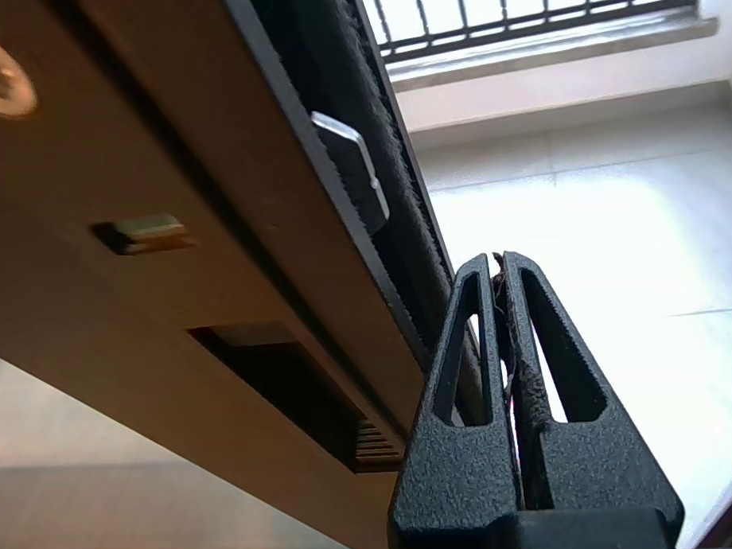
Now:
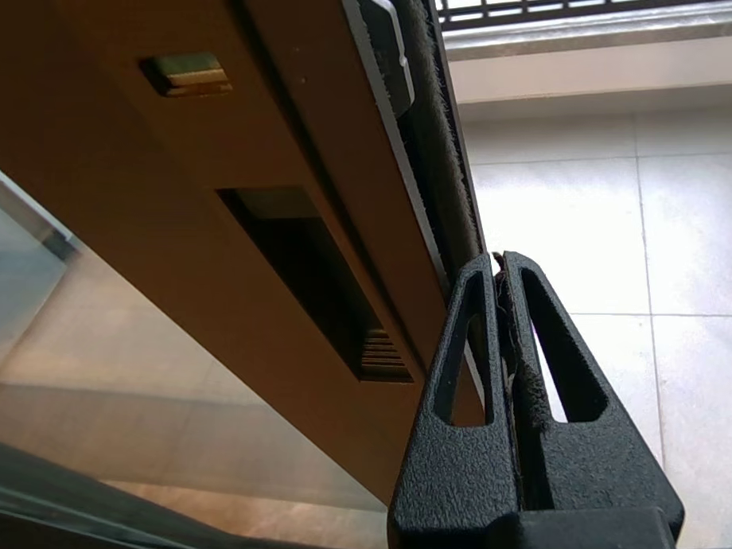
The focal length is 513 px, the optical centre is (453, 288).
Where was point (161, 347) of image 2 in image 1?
[95, 412]
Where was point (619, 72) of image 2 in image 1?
[523, 95]
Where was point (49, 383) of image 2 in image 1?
out of view
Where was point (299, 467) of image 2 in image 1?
[240, 519]
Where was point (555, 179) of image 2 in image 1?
[476, 202]
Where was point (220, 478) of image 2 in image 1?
[161, 541]
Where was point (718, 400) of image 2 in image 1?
[643, 401]
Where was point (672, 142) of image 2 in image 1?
[584, 156]
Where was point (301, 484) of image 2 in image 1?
[243, 536]
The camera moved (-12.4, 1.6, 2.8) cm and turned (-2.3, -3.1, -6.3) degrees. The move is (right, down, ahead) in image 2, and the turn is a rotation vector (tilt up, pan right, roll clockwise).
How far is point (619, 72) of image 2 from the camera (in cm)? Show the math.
Match in image 1: (523, 95)
Lens distortion: small
Corrected for the turn = (523, 95) rotated by (2.3, 3.1, 6.3) degrees = (575, 80)
Disparity in x = 575 - 619 = -44 px
Pixels from centre = 575 - 453 = 122 px
Depth = (focal length * move right - pixels from centre * move ahead) / disparity = (513 * (-12.4) - 122 * 2.8) / (-44) = (-6361.2 - 341.6) / (-44) = -6702.8 / (-44) = 152.3 cm
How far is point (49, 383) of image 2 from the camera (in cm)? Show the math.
Match in image 1: out of view, so can't triangulate
Depth by eye ~ 155.8 cm
